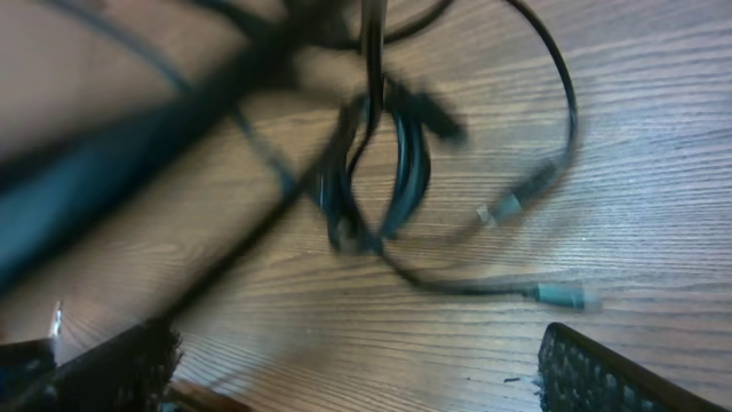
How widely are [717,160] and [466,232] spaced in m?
0.163

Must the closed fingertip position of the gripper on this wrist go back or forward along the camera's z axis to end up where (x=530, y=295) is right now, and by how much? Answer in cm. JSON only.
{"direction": "forward", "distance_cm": 18.1}

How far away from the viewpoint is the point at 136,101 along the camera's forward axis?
70.4 cm

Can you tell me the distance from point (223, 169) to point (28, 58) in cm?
64.1

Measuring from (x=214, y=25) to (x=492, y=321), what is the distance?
572 millimetres

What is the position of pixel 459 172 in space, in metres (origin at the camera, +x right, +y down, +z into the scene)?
(0.083, -0.027, 0.318)

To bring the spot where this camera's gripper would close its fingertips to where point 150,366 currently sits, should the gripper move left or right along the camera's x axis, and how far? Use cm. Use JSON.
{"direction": "left", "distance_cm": 4.7}

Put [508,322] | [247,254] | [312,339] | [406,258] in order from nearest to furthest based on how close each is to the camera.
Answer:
[508,322] < [406,258] < [312,339] < [247,254]

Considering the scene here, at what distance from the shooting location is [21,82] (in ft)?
2.540

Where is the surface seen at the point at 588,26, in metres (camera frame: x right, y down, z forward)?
(0.168, -0.132, 0.273)

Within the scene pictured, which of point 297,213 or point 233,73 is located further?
point 233,73

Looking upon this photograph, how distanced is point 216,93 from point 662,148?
1.735ft

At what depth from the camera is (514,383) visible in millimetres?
275

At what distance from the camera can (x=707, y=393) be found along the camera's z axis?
21.6 cm

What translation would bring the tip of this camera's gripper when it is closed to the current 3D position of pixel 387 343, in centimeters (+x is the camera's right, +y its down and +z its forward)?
(2.3, 9.3, 24.4)

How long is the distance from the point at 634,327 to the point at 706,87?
0.159 metres

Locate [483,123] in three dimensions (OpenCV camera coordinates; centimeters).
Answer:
(10.1, -6.8, 31.1)

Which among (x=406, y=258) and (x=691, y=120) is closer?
(x=691, y=120)

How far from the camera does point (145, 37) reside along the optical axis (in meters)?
0.714

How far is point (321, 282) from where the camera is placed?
0.391 metres

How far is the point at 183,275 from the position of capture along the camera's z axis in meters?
0.543

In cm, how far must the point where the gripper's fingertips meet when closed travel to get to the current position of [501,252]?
22.4

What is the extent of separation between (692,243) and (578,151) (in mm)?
88

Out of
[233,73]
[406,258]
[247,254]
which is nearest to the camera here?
[406,258]

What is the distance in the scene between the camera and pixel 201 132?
0.558 metres

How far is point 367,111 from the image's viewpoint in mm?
382
